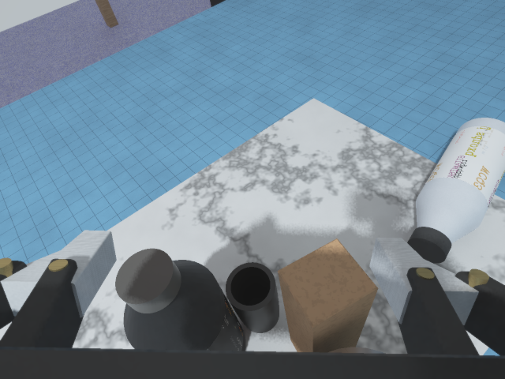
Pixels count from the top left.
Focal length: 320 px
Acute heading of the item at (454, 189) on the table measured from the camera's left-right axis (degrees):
51
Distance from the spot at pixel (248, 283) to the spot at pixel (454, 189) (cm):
19
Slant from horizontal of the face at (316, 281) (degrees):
0
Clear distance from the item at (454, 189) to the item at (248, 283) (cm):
12
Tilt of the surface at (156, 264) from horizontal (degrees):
0
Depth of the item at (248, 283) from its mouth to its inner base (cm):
6
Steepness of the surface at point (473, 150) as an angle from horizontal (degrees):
9
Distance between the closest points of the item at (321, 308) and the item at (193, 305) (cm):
4
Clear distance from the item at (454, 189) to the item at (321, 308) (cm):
9
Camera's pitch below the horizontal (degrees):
49
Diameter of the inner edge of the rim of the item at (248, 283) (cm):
3
